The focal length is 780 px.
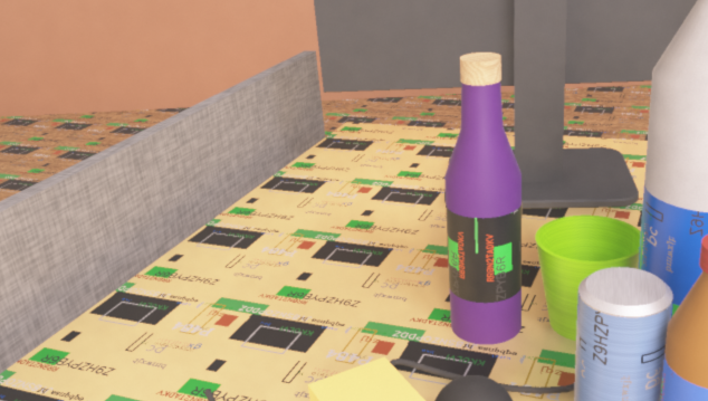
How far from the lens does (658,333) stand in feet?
1.406

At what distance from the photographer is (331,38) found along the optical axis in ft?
2.975

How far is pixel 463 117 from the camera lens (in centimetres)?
58.1

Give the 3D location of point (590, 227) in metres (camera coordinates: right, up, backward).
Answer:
(0.201, -0.023, -0.654)

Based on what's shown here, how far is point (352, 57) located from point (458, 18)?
0.130 m

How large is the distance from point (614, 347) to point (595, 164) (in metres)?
0.548

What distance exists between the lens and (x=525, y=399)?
0.565 metres

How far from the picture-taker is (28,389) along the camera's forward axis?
640 millimetres

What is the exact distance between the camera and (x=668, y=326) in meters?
0.417

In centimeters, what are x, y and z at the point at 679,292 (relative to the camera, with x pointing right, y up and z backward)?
(21.5, -6.0, -50.4)

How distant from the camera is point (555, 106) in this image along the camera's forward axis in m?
0.870

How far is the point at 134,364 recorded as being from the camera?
2.157ft

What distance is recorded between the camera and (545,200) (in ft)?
2.824

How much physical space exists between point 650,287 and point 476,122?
0.191 metres

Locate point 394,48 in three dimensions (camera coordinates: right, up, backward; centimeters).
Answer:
(4.7, 17.4, -90.0)
